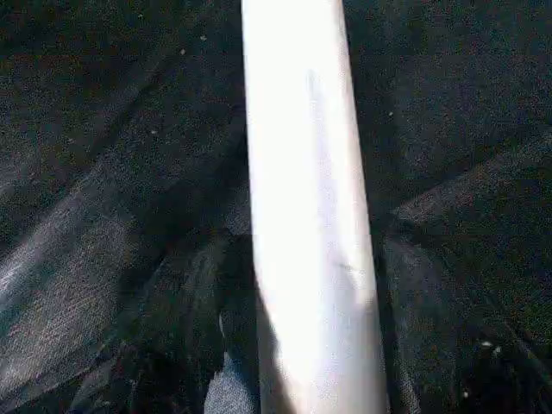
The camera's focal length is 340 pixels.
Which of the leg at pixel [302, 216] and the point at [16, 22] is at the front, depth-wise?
leg at pixel [302, 216]
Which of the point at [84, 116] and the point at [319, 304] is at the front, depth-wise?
point at [319, 304]
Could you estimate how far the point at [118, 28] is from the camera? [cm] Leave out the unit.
13.3
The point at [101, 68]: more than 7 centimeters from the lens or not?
yes
